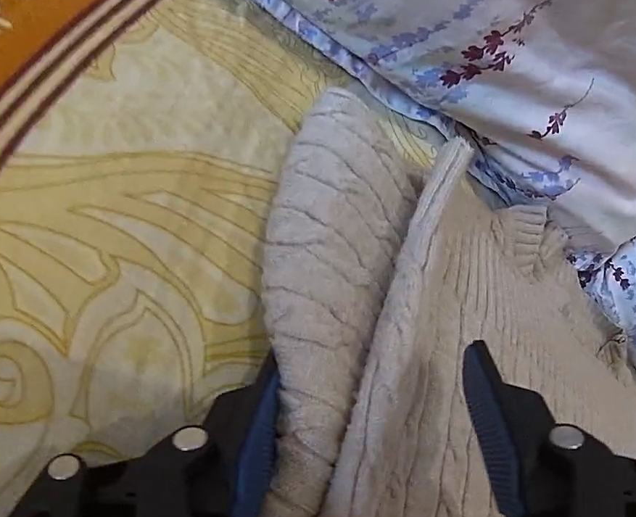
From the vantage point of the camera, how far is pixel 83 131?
0.107 metres

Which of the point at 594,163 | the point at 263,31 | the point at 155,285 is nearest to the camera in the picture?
the point at 155,285

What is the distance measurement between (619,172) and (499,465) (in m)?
0.202

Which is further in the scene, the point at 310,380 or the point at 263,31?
the point at 263,31

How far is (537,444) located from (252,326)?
81 millimetres

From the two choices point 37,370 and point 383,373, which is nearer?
point 37,370

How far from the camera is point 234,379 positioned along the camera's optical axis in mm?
116

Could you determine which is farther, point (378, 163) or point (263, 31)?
point (263, 31)

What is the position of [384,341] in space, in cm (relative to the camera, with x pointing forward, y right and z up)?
(11.6, 1.7, -2.2)

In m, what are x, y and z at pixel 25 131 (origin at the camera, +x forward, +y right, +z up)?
(0.095, -0.078, 0.032)

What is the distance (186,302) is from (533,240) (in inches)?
7.67

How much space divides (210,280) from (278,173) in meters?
0.048

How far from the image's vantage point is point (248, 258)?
0.131 m

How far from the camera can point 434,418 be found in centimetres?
13.2

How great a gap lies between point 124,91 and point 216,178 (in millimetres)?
40

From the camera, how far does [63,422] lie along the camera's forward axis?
0.273 feet

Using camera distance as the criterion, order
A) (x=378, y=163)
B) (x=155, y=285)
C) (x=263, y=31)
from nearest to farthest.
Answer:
(x=155, y=285)
(x=378, y=163)
(x=263, y=31)

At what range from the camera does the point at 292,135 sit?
0.160 metres

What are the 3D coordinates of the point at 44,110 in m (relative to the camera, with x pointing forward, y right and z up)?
(0.100, -0.076, 0.038)

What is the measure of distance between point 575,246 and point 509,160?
92mm

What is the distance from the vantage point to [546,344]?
0.221 meters

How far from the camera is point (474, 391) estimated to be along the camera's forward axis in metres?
0.107

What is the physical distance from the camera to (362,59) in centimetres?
18.7
